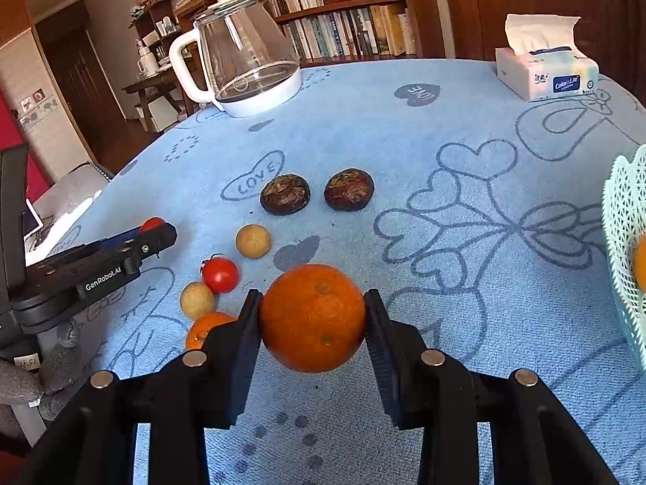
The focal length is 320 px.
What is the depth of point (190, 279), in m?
0.246
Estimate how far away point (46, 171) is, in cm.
260.3
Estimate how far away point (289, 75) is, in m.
0.468
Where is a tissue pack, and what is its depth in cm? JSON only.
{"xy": [542, 65], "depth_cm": 26.6}
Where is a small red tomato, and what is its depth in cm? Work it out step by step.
Location: (221, 276)
Edges: (206, 260), (234, 288)
Span in the image = sqrt((234 - 206)**2 + (288 - 260)**2) = 40 px
Actual span ~ 2.9 cm
Distance = focal length * actual span / span in the image = 320 * 2.9 / 40 = 23.2 cm
